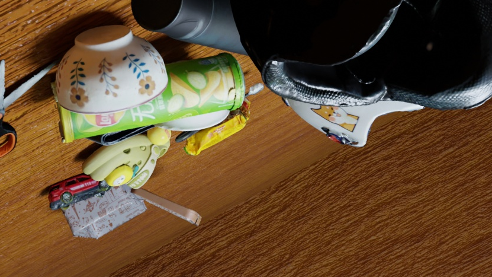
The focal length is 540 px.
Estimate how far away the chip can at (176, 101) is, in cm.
63.4
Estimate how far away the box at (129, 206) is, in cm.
110.2
